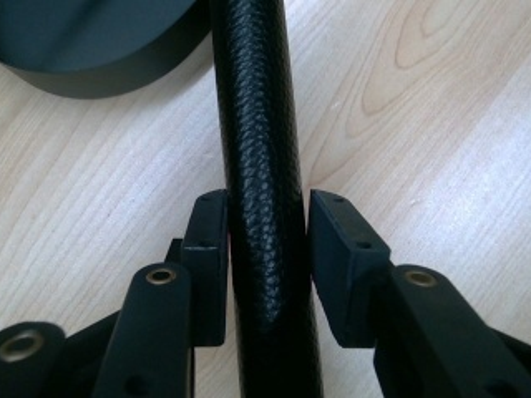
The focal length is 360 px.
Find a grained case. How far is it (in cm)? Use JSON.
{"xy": [259, 100], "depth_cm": 9.8}
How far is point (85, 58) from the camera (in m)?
0.201
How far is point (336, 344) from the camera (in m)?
0.169
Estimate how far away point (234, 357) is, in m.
0.173
